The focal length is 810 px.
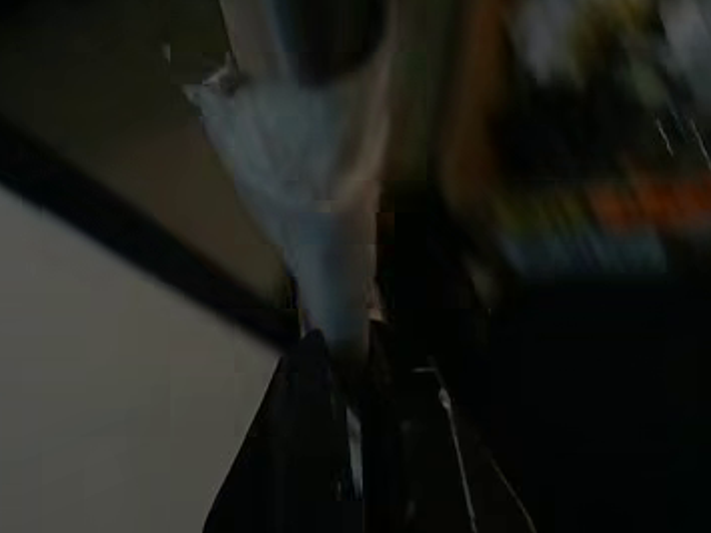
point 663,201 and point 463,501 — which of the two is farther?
point 663,201

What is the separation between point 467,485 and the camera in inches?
2.91

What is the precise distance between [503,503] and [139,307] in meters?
0.47

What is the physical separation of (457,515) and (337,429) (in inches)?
0.55

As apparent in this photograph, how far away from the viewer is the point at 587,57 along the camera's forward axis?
0.69m

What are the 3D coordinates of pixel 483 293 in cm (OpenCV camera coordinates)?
(11.5, 2.5, 73.4)

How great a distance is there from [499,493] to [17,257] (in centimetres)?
42.8

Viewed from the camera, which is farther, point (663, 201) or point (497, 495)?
point (663, 201)

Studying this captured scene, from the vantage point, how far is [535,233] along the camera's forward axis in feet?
2.23

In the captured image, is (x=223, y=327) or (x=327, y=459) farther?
(x=223, y=327)

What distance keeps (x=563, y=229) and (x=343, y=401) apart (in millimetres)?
606

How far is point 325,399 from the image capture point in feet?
0.27

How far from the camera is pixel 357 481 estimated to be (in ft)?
0.25

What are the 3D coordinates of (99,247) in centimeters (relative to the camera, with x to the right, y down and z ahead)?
(-15.9, -1.2, 48.8)

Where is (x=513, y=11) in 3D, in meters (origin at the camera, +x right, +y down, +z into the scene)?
(0.144, -0.234, 0.748)

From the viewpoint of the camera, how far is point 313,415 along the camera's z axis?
79mm

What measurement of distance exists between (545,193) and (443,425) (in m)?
0.57

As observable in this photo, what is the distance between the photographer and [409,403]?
8.2cm

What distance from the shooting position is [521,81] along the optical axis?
735 mm

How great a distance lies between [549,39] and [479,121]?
9.8 cm

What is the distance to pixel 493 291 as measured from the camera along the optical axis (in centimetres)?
74.0
